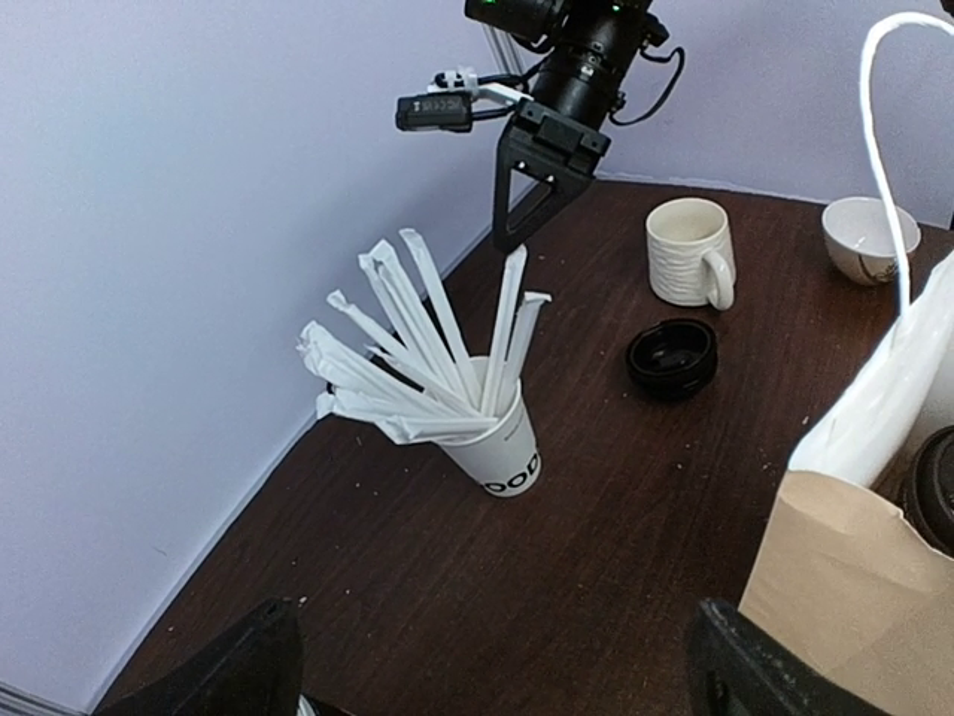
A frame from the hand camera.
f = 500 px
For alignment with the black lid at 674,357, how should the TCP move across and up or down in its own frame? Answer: Move 17.2 centimeters to the right and 8.9 centimeters down.
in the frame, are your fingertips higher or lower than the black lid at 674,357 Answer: The fingertips are lower in the frame.
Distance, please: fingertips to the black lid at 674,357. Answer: 41.2 centimeters away.
